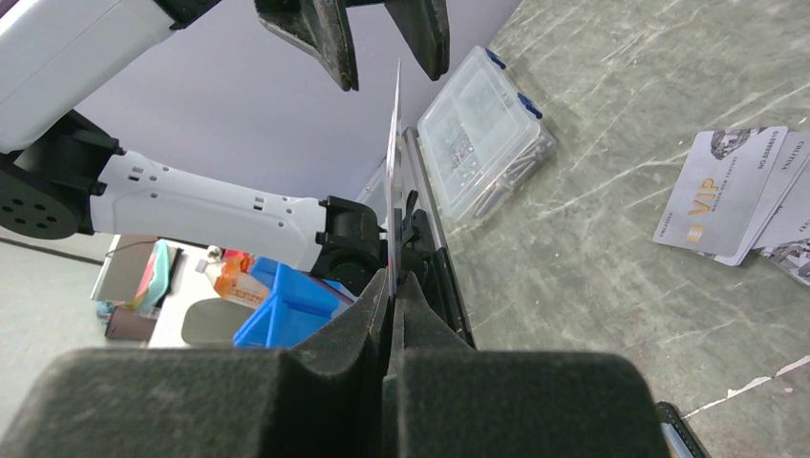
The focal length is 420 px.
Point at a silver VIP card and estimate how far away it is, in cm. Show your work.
Location: (730, 162)
Endpoints: (692, 249), (744, 129)
Apparent size = √((744 - 692)² + (249 - 129)²) = 131 px
Actual size ≈ 8.5 cm
Depth = focal length × actual size / apparent size = 420 × 8.5 / 131 = 27.3 cm
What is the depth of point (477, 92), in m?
0.478
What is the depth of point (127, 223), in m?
0.366
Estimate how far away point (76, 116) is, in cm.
35.2
